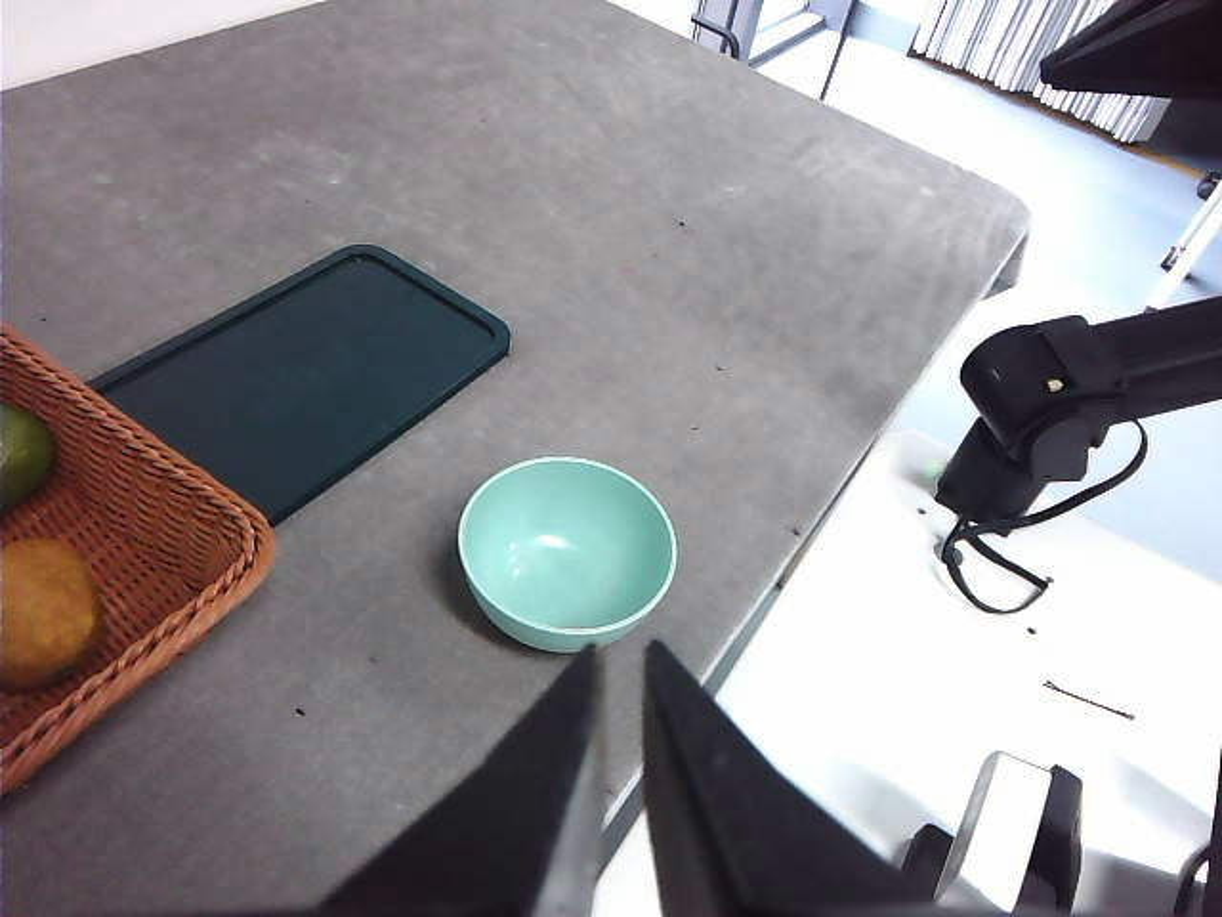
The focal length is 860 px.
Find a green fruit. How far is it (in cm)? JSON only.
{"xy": [27, 447], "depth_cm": 45.7}
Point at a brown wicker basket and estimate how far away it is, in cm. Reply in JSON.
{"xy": [176, 549], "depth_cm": 46.0}
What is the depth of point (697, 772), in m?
0.086
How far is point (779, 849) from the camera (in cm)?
7.4
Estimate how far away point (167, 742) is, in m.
0.419
